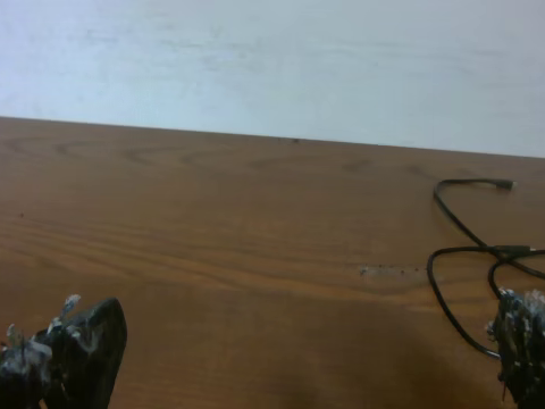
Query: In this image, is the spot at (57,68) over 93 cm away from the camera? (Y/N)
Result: N
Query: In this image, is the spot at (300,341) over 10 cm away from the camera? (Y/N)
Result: Y
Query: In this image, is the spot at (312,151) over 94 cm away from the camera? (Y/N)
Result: N
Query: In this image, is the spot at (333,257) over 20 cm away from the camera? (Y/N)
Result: Y
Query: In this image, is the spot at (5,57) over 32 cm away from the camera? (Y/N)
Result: Y
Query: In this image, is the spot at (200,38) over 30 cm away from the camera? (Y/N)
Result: Y
